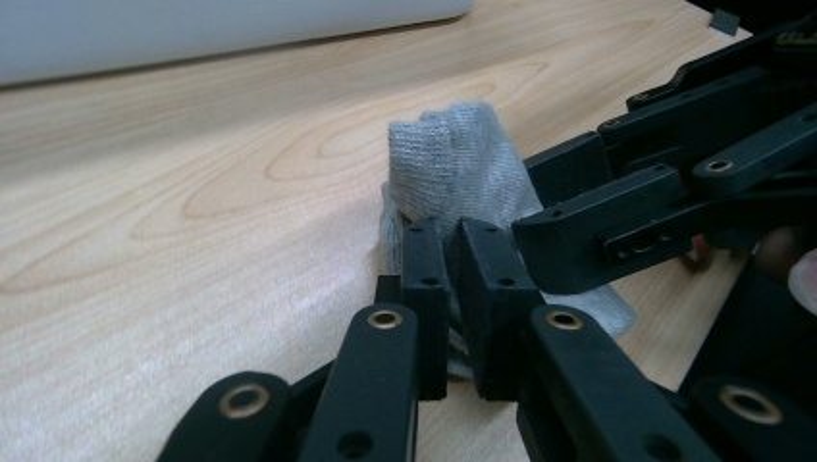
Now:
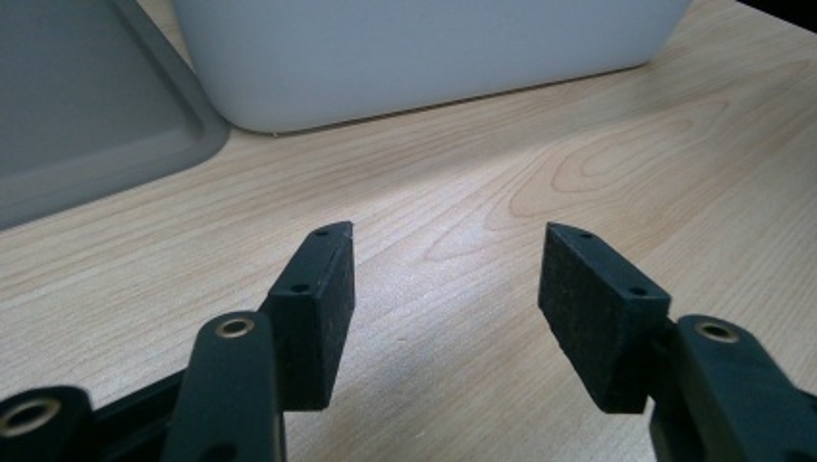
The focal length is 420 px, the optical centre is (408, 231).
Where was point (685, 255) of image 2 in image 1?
hidden
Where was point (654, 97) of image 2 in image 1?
[459, 57]
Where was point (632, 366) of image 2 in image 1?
on the gripper
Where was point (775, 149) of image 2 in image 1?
[583, 117]
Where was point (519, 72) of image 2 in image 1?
[262, 24]
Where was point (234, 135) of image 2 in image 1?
out of view
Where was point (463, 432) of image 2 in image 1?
out of view
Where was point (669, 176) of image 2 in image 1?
hidden
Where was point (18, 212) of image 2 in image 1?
out of view
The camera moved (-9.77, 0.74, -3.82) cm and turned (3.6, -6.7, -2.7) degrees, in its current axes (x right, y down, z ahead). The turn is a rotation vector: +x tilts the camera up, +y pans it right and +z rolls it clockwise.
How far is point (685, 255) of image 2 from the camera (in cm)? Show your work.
Same point in image 1: hidden, so can't triangulate
Estimated depth: about 17.4 cm
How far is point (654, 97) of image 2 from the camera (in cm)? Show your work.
Same point in image 1: (459, 57)
Lens distortion: small
Corrected for the turn = (459, 57) rotated by (-3.6, 6.7, 2.7) degrees = (516, 87)
Disparity in x = 516 - 654 = -138 px
Pixels from centre = 516 - 408 = 108 px
Depth = (focal length * move right - pixels from centre * move ahead) / disparity = (420 * (-9.77) - 108 * (-3.82)) / (-138) = (-4103.4 - (-412.56)) / (-138) = -3690.84 / (-138) = 26.7 cm
